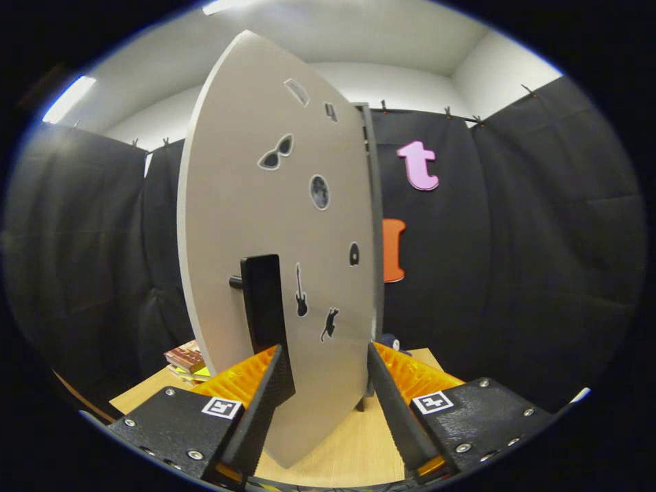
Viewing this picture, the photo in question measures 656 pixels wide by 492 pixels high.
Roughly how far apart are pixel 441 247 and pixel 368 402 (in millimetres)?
775

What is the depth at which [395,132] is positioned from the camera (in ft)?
3.146

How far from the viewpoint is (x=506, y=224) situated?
815 millimetres

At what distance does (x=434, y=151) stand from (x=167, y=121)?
193.9 cm

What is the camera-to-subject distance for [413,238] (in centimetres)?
94.1

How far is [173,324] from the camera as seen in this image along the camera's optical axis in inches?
34.04

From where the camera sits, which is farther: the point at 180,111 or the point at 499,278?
the point at 180,111

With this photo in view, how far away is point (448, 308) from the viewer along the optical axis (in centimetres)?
90.7

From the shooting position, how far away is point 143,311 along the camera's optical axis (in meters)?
0.779

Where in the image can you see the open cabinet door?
(264, 225)

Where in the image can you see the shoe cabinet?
(370, 274)

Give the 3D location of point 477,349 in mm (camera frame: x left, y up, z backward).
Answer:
(-798, -613, -861)

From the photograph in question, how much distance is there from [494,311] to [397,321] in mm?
521

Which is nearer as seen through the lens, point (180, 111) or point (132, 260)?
point (132, 260)

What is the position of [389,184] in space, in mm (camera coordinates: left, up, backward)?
(-278, 324, -959)

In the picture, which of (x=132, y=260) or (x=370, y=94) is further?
(x=370, y=94)

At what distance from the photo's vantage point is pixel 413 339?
3.060 ft

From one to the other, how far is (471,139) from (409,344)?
125.7 centimetres

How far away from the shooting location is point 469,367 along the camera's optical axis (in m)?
0.864
